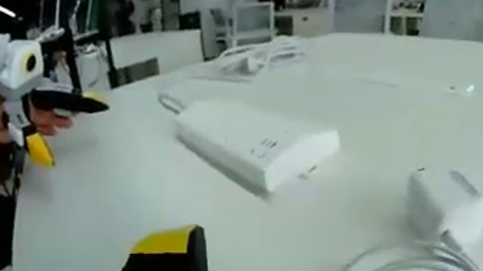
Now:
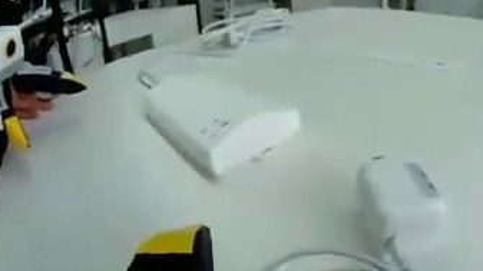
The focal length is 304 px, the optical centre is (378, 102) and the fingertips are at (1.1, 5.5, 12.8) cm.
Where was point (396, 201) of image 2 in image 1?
[447, 200]
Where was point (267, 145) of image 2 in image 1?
[312, 164]
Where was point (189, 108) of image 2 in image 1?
[229, 130]
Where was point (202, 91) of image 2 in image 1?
[239, 115]
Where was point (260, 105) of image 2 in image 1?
[299, 127]
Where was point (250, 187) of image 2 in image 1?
[302, 201]
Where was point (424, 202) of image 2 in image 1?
[470, 201]
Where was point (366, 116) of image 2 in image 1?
[396, 136]
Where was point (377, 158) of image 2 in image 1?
[422, 169]
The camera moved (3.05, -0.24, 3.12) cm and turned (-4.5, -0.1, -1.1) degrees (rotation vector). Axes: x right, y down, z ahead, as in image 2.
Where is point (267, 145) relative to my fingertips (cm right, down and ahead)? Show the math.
In image 1: (312, 164)
Lens distortion: too large to triangulate
Depth by eye ≈ 23.3 cm
Right of the camera ≈ -9.0 cm
Down from the camera ≈ 3.5 cm
Offset = (right, down, depth) - fingertips = (-9.0, 3.5, 23.3) - (1.1, 5.5, 12.8) = (-10.1, -2.0, 10.5) cm
Between the fingers? no
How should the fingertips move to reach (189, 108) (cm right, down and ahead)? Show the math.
In image 1: (229, 130)
Lens distortion: too large to triangulate
Depth by eye ≈ 24.5 cm
Right of the camera ≈ -17.6 cm
Down from the camera ≈ 0.6 cm
Offset = (right, down, depth) - fingertips = (-17.6, 0.6, 24.5) - (1.1, 5.5, 12.8) = (-18.7, -4.9, 11.7) cm
Between the fingers? no
